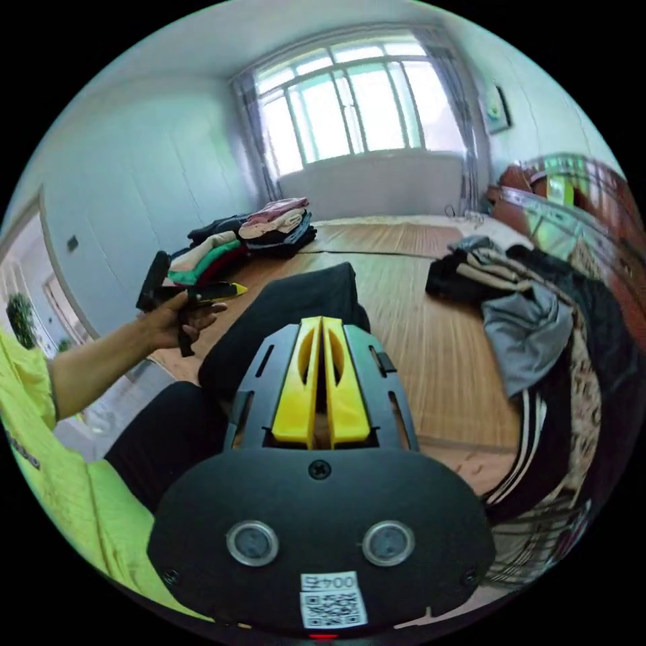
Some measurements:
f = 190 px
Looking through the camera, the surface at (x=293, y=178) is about 2.2 m away.
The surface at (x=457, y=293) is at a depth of 0.5 m.
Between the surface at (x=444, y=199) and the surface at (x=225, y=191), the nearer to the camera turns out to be the surface at (x=444, y=199).
